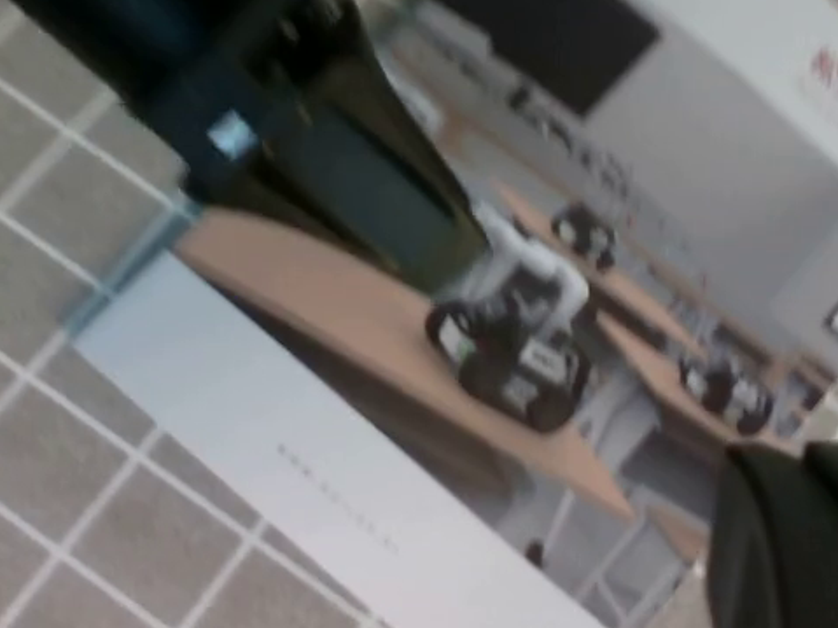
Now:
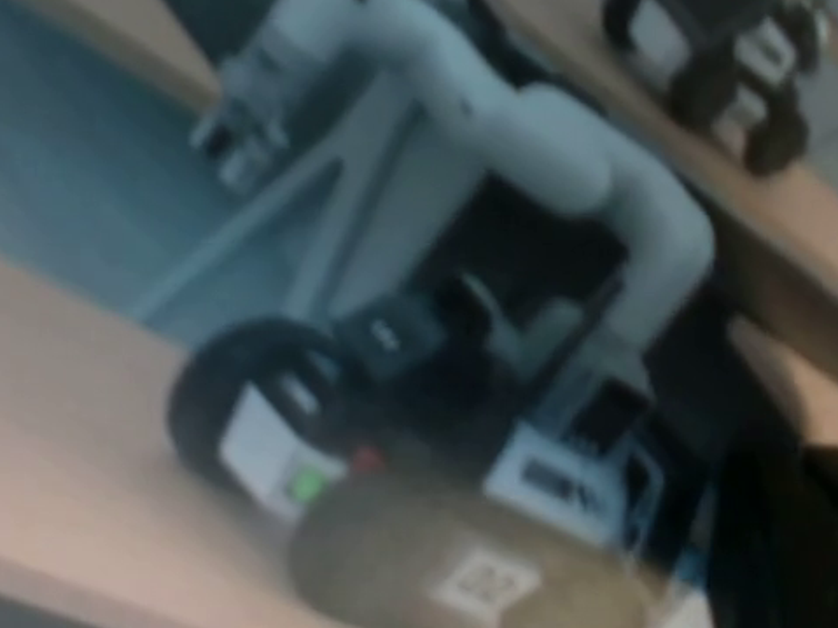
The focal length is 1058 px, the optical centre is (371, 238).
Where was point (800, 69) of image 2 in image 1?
[610, 242]
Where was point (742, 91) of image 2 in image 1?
[594, 247]
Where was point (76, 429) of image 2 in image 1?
[400, 333]
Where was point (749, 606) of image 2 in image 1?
on the gripper
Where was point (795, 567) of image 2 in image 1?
on the gripper
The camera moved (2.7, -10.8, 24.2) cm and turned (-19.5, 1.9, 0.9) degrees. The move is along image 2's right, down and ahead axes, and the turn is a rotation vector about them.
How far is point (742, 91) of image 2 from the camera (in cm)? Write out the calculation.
In image 1: (594, 247)
Lens distortion: small
Corrected for the turn = (594, 247) rotated by (19.5, -1.9, -0.9) degrees = (566, -129)
Disparity in y = -129 - 91 = -220 px
Pixels from centre = -129 - 238 = -367 px
Depth = (focal length * move down - pixels from centre * move ahead) / disparity = (1058 * (-10.8) - (-367) * 24.2) / (-220) = (-11426.4 - (-8881.4)) / (-220) = -2545 / (-220) = 11.6 cm
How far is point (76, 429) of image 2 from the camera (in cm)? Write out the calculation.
In image 1: (400, 333)
Lens distortion: small
Corrected for the turn = (400, 333) rotated by (19.5, -1.9, -0.9) degrees = (364, -33)
Disparity in y = -33 - 429 = -462 px
Pixels from centre = -33 - 238 = -271 px
Depth = (focal length * move down - pixels from centre * move ahead) / disparity = (1058 * (-10.8) - (-271) * 24.2) / (-462) = (-11426.4 - (-6558.2)) / (-462) = -4868.2 / (-462) = 10.5 cm
